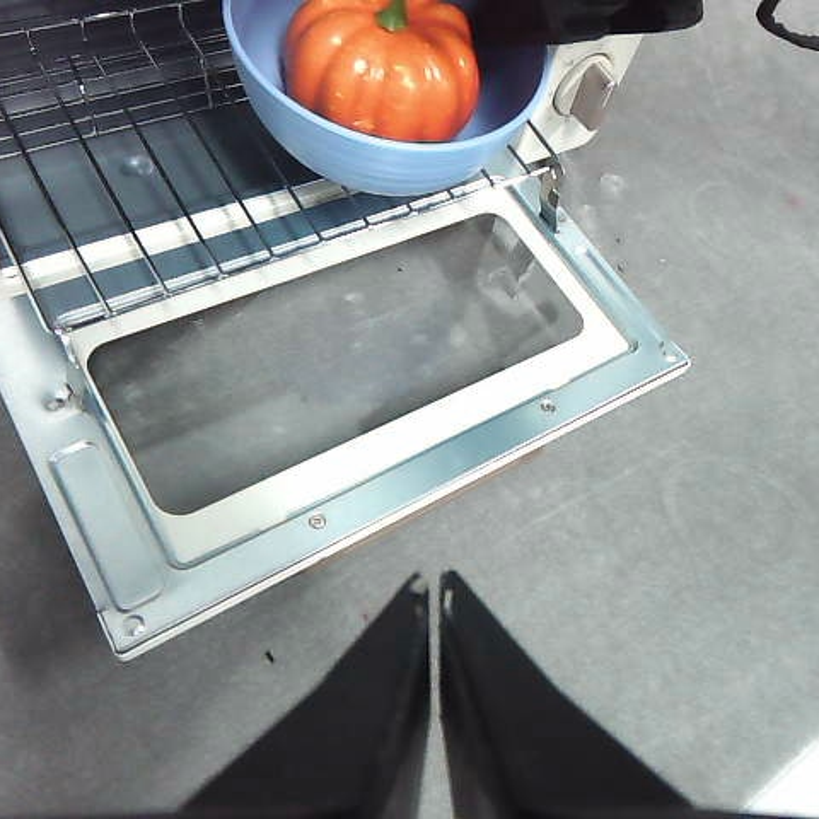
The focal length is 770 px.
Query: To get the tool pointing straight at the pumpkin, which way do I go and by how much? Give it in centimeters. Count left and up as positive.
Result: (+2.1, +9.0)
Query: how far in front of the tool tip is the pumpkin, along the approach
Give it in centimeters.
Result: 22.1
